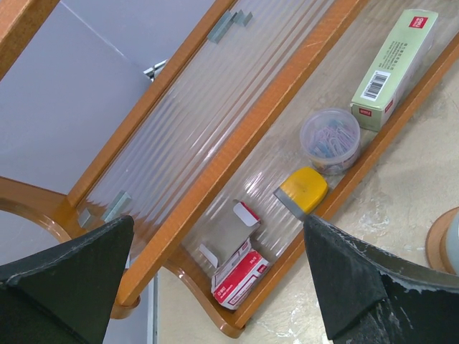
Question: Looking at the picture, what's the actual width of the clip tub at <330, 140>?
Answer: 2.3 inches

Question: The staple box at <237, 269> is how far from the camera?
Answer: 11.8 inches

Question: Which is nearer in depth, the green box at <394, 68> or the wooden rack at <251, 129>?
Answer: the wooden rack

